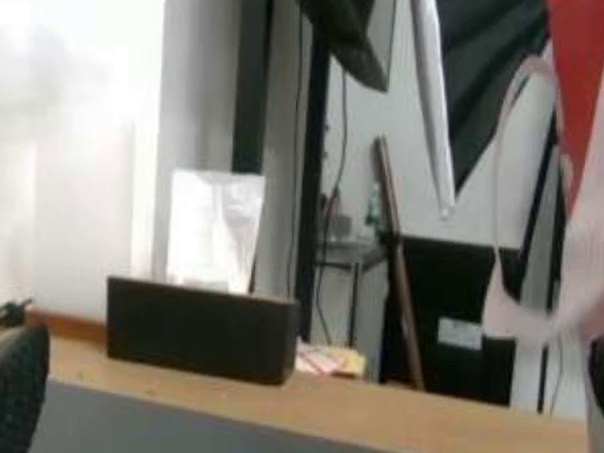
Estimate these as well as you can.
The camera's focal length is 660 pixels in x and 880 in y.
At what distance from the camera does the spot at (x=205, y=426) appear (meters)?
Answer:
Roughly 0.618 meters
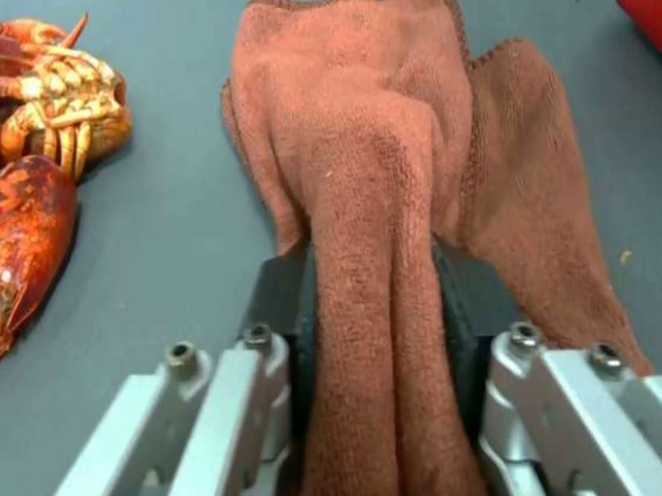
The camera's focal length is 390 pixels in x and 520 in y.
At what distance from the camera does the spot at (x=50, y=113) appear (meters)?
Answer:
Roughly 0.155 meters
